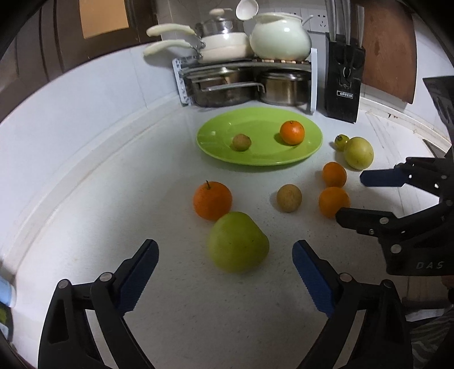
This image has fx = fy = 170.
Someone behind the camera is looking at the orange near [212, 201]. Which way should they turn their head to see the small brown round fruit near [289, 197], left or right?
right
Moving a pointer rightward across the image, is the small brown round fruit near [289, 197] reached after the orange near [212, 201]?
yes
